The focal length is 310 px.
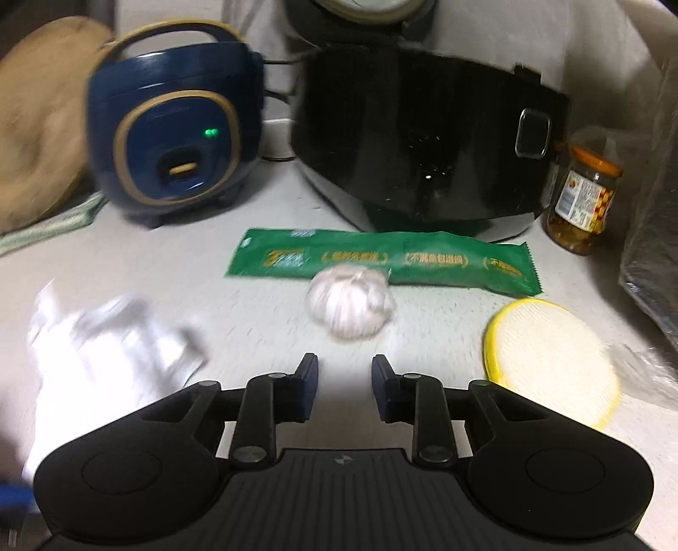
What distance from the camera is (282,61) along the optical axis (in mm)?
401

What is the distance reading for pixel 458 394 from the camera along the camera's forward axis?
0.288ft

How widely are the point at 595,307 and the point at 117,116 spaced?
0.468 metres

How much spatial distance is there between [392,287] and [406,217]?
0.057 m

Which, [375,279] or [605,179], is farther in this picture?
[605,179]

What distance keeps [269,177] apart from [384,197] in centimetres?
23.3

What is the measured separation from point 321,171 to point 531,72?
8.59 inches

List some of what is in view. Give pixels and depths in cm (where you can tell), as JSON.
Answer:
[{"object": "black appliance", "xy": [423, 148], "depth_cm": 21.0}, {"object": "jar", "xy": [586, 203], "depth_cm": 25.9}, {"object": "tissue", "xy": [106, 339]}, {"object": "long green wrapper", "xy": [381, 263]}, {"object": "garlic bulb", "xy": [349, 301], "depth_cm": 18.1}]

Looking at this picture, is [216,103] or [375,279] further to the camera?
[216,103]

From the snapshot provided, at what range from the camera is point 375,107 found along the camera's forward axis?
0.213 m

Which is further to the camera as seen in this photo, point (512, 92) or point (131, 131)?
point (131, 131)

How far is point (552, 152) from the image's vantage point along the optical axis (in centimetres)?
22.7

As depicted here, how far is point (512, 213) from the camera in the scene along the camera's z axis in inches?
9.94

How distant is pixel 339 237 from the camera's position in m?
0.245

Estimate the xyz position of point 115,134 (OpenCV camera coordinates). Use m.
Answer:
(-0.203, -0.134, 0.204)

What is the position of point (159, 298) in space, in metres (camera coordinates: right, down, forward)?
(-0.143, 0.010, 0.218)

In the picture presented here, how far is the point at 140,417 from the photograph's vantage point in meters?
0.064

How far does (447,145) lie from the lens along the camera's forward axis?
0.204 metres
